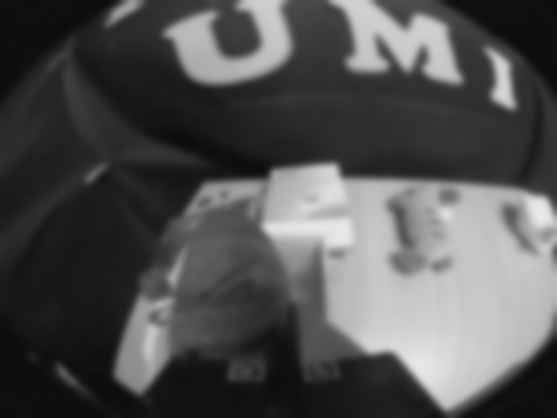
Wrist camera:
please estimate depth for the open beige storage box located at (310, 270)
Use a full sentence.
The open beige storage box located at (310, 270) lies at roughly 28.9 cm from the camera.
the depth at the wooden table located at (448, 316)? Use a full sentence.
From the lens, the wooden table located at (448, 316) is about 24.4 cm away.
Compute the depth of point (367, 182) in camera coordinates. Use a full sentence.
Point (367, 182) appears at a camera distance of 55.2 cm.
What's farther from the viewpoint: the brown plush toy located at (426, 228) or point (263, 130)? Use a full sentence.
Between the brown plush toy located at (426, 228) and point (263, 130), the more distant from the lens is point (263, 130).
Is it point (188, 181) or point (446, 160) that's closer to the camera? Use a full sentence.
Depth-wise, of point (188, 181) and point (446, 160), the nearer is point (446, 160).
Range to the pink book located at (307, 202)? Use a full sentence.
The range from the camera to the pink book located at (307, 202) is 39.7 cm.
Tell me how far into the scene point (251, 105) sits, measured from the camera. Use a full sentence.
Seen from the camera, point (251, 105) lies at a depth of 51.3 cm.
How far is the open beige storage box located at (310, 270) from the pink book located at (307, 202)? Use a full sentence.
Going straight from the open beige storage box located at (310, 270) to the pink book located at (307, 202) covers 15.8 cm.
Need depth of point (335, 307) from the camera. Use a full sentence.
From where the picture was taken, point (335, 307) is about 32.8 cm away.
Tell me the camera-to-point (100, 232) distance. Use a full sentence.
Point (100, 232) is at a depth of 63.1 cm.
